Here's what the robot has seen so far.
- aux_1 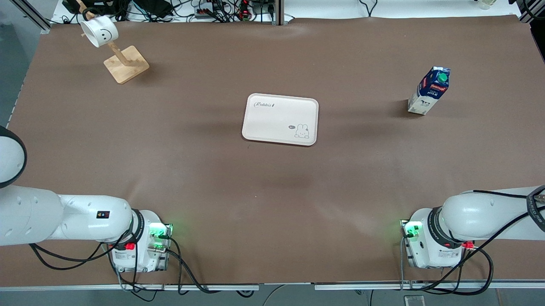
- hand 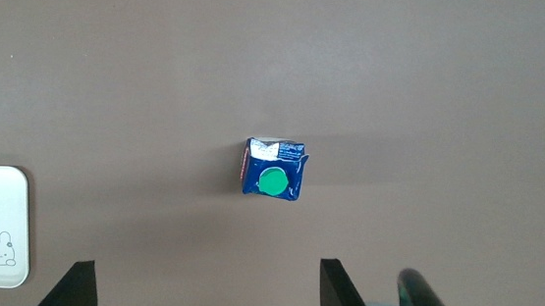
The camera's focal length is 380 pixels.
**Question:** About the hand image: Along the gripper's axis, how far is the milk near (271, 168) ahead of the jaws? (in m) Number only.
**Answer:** 0.264

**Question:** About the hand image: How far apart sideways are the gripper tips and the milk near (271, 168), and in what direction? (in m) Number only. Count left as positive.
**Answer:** -0.056

